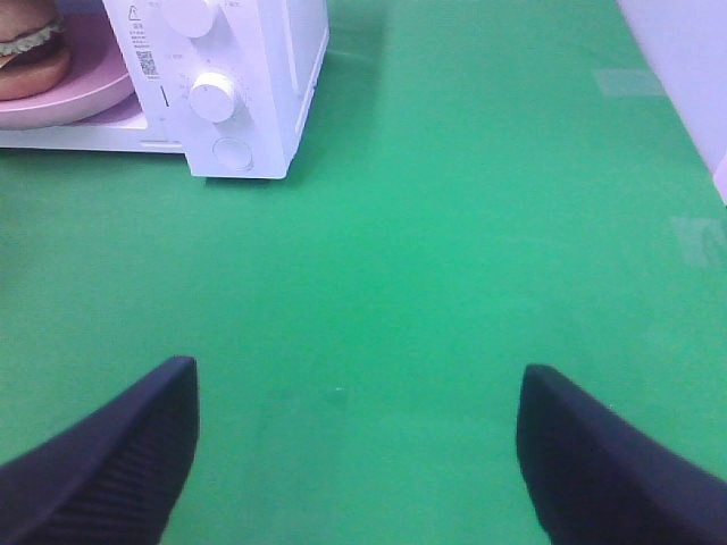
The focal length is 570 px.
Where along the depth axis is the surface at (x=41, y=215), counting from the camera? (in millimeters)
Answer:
523 mm, roughly.
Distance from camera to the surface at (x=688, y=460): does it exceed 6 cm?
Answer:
yes
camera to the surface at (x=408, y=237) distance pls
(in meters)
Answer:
About 0.489 m from the camera.
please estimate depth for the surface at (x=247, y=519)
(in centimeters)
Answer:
About 34.2 cm.
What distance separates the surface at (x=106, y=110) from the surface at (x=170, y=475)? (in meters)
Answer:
About 0.493 m, straight-line.
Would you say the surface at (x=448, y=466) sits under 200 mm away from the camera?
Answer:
no
